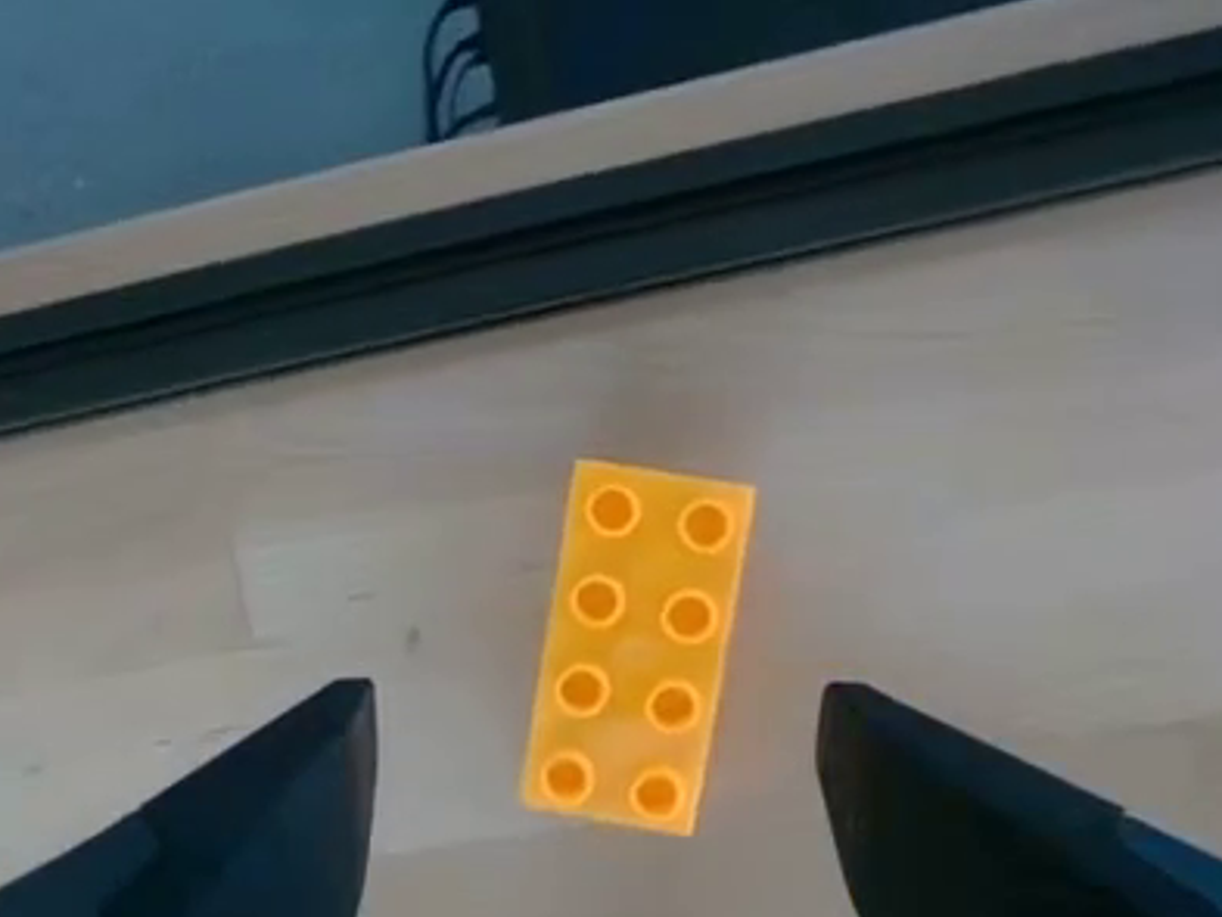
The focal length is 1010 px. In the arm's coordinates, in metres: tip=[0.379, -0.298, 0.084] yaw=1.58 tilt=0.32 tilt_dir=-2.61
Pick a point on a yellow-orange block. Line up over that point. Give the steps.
Yellow-orange block: pixel (654, 533)
Spot straight below the gripper: (636, 616)
Gap right in the picture ≈ 0.003 m
Gap up in the picture ≈ 0.015 m
Picture right, in the arm's axes = (cos(yaw), sin(yaw)) = (cos(1.58), sin(1.58)) = (-0.009, 1.000)
Picture up, in the arm's axes = (-sin(yaw), cos(yaw)) = (-1.000, -0.009)
Move = gap right · picture right + gap up · picture up = 0.003 · (-0.009, 1.000) + 0.015 · (-1.000, -0.009) = (-0.015, 0.003) m
Goal = tip + move = (0.379, -0.298) + (-0.015, 0.003) = (0.364, -0.295) m
Distance to move = √((-0.015)² + 0.003²) = 0.015 m
Lined up already (within 0.02 m)? 0.015 < 0.02, so yes
